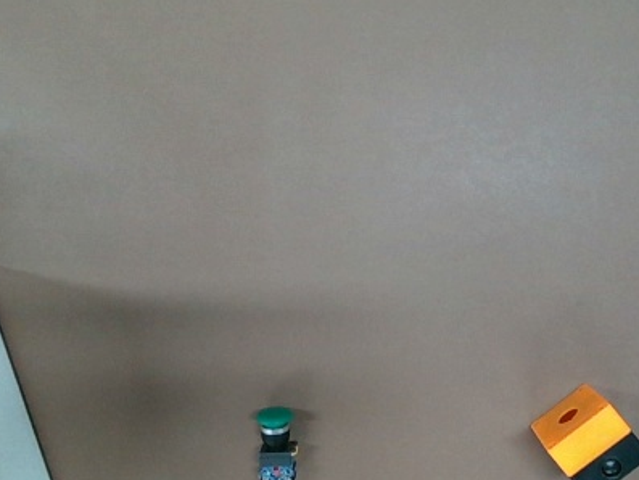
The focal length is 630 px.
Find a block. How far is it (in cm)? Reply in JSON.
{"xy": [594, 446], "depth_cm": 57.1}
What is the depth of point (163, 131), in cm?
61.1
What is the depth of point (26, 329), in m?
0.648
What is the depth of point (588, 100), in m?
0.593
